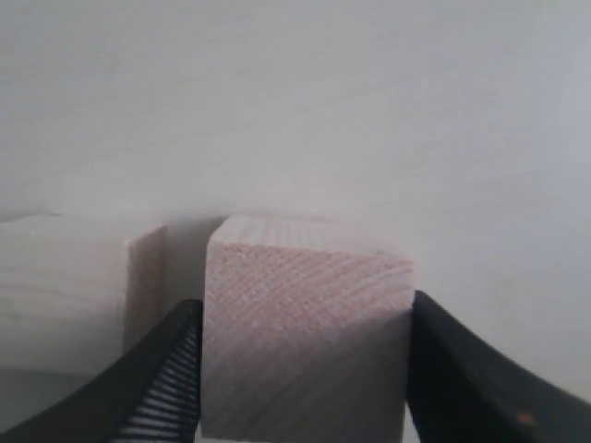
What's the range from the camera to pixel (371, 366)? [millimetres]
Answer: 82 mm from the camera.
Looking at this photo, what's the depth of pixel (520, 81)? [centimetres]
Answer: It's 15.7 cm away.
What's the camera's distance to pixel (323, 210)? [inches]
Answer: Approximately 6.3 in.
